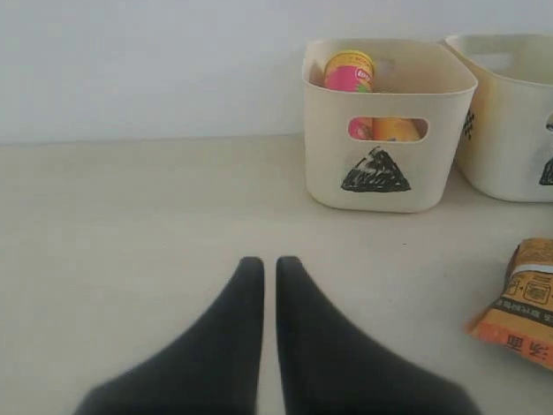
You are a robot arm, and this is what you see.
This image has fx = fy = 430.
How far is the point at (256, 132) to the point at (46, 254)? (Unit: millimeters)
~358 millimeters
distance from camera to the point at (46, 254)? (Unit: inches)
~18 inches
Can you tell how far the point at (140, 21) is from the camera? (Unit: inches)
~23 inches
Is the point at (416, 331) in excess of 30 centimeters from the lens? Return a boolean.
true
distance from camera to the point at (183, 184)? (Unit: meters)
~0.56 meters
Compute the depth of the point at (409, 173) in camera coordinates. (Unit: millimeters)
~461 millimeters
